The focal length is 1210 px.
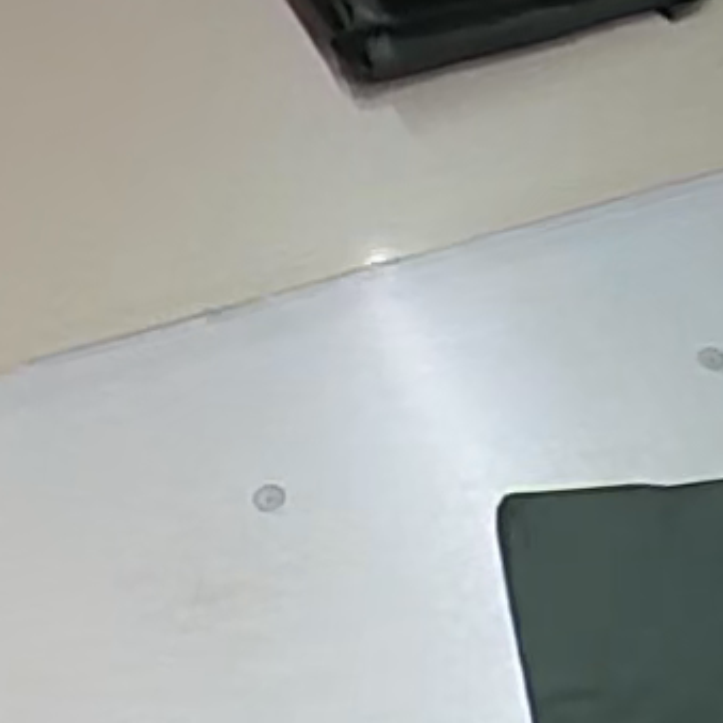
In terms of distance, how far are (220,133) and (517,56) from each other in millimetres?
545

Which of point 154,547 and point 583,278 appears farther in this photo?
point 583,278

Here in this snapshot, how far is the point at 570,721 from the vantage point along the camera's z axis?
458 millimetres

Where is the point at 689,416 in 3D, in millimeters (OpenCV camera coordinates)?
(150, 25, 557)

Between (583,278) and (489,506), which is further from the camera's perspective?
(583,278)

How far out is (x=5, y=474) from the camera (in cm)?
55.7

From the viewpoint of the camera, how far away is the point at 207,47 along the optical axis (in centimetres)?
112.1

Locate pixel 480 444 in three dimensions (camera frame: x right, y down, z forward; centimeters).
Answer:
(5.4, 3.7, 54.6)

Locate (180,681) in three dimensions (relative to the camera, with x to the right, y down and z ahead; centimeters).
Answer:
(-7.1, 12.6, 47.9)

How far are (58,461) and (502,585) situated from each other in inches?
8.33

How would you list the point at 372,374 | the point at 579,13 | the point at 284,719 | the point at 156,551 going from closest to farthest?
the point at 284,719 → the point at 156,551 → the point at 372,374 → the point at 579,13

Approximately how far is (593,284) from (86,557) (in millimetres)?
281

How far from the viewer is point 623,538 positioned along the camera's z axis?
1.682ft

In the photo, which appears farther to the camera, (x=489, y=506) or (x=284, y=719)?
(x=489, y=506)

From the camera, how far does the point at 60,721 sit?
47.0cm

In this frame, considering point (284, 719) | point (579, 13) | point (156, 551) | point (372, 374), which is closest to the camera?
point (284, 719)

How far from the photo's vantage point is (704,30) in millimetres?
790

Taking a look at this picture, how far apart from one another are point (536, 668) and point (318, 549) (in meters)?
0.104

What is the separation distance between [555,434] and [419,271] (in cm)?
11.9

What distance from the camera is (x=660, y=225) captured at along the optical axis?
64.2 centimetres

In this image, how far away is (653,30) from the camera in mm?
788

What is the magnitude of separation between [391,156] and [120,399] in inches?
24.19

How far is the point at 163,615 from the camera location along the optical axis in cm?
50.2
